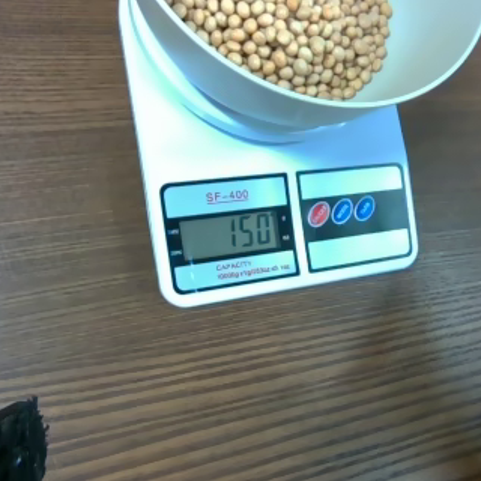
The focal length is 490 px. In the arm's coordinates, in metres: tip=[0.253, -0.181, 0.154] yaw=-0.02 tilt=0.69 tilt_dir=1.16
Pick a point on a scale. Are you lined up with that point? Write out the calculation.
Scale: at (281, 235)
Where the gripper would land if it went straight down: (182, 376)
Offset right in the image ≈ 0.048 m
Offset up in the image ≈ 0.074 m
Image right, in the arm's axes = (cos(yaw), sin(yaw)) = (cos(-0.02), sin(-0.02)) = (1.000, -0.020)
Image up, in the arm's axes = (-sin(yaw), cos(yaw)) = (0.020, 1.000)
Move = offset right × image right + offset up × image up = 0.048 × (1.000, -0.020) + 0.074 × (0.020, 1.000) = (0.049, 0.073) m
Goal = tip + move = (0.253, -0.181) + (0.049, 0.073) = (0.302, -0.108) m
Length of the move = √(0.049² + 0.073²) = 0.088 m
Lined up (within 0.02 m)? 0.088 ≥ 0.02, so no
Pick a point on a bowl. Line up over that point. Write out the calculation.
Bowl: at (432, 47)
Where the gripper would land if it went straight down: (182, 376)
Offset right in the image ≈ 0.101 m
Offset up in the image ≈ 0.157 m
Image right, in the arm's axes = (cos(yaw), sin(yaw)) = (cos(-0.02), sin(-0.02)) = (1.000, -0.020)
Image up, in the arm's axes = (-sin(yaw), cos(yaw)) = (0.020, 1.000)
Move = offset right × image right + offset up × image up = 0.101 × (1.000, -0.020) + 0.157 × (0.020, 1.000) = (0.104, 0.155) m
Goal = tip + move = (0.253, -0.181) + (0.104, 0.155) = (0.357, -0.026) m
Length of the move = √(0.104² + 0.155²) = 0.187 m
Lined up before the move (within 0.02 m)? 0.187 ≥ 0.02, so no
